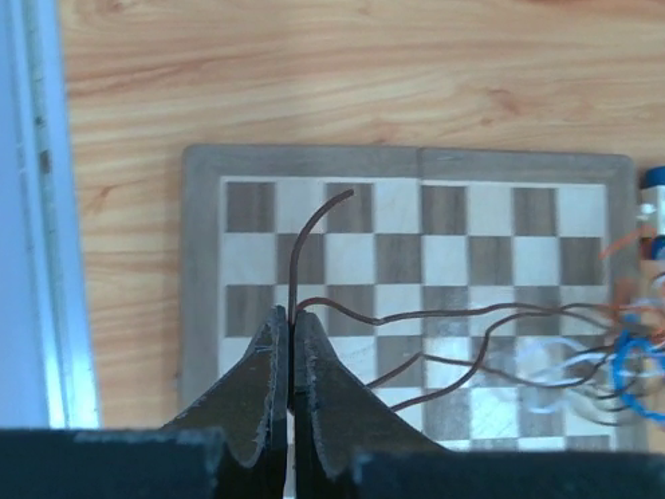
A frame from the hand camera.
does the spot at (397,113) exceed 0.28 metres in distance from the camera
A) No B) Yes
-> B)
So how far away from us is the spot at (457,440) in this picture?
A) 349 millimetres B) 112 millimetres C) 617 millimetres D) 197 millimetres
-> A)
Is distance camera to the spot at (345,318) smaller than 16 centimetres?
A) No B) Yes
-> A)
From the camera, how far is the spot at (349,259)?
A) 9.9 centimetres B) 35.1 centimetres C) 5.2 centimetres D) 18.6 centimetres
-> B)
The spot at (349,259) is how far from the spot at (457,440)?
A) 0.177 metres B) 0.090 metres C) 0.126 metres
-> C)
